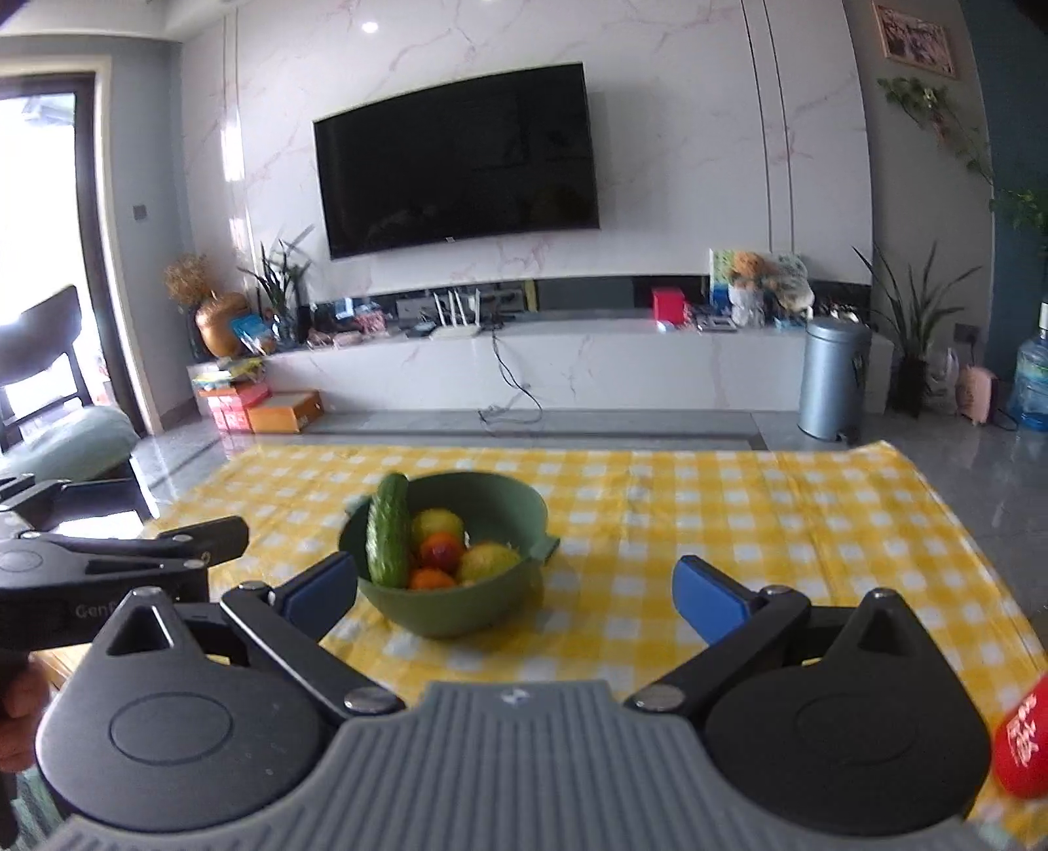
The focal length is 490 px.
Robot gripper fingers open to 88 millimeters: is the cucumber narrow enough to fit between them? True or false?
true
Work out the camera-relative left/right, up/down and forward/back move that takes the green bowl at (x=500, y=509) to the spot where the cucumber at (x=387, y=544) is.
92 millimeters to the left, 16 millimeters down, 115 millimeters back
